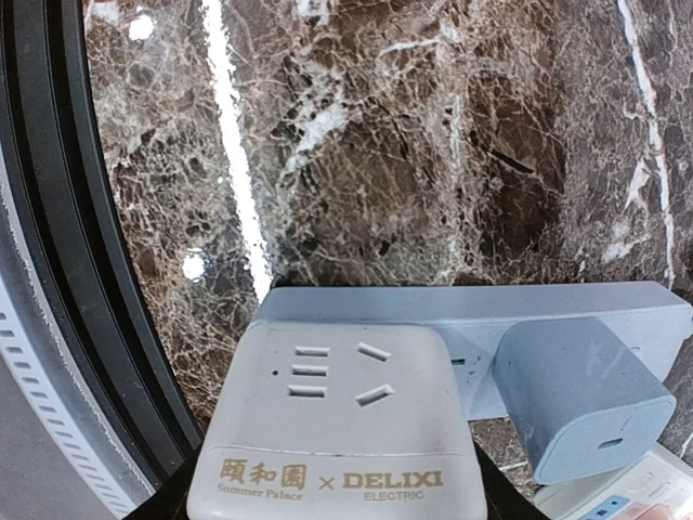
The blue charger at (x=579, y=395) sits 6.8 centimetres from the camera.
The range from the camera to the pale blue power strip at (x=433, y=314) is 10.5 centimetres.
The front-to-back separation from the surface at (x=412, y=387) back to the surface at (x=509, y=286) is 4.2 centimetres.
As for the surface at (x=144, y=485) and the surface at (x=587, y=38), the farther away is the surface at (x=144, y=485).
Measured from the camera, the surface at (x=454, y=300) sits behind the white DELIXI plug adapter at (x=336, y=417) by 4.2 centimetres.
